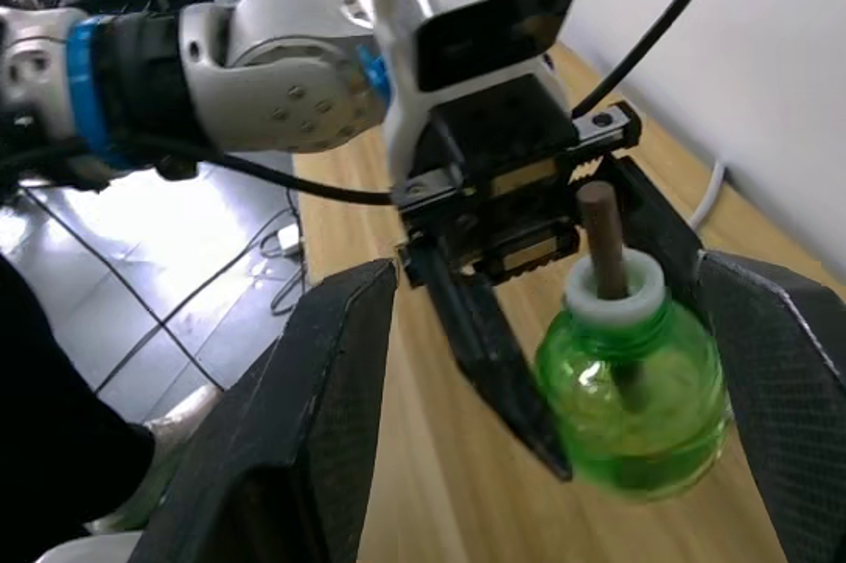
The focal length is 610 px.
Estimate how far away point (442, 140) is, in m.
0.18
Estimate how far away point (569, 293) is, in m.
0.15
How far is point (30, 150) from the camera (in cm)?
22.5
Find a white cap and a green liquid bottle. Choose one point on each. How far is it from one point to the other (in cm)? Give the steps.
White cap: at (613, 313), depth ≈ 14.2 cm
Green liquid bottle: at (644, 336), depth ≈ 14.1 cm
Offset in the image plane ≈ 0.9 cm
Depth offset = 14.2 − 14.1 = 0.1 cm
Straight-line distance = √(offset in the image plane² + depth offset²) = √(0.9² + 0.1²) = 0.9 cm
